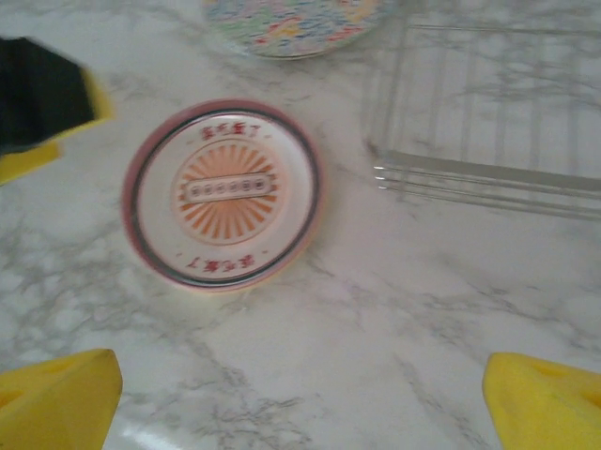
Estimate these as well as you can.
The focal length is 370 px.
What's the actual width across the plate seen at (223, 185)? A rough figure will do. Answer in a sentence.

To fit around the plate seen at (223, 185), the fingers should spread 19 centimeters.

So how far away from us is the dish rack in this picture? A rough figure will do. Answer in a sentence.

From the lens, the dish rack is about 37 centimeters away.

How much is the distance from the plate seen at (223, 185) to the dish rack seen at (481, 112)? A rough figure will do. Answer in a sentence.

The vector from the plate seen at (223, 185) to the dish rack seen at (481, 112) has a length of 27 centimeters.

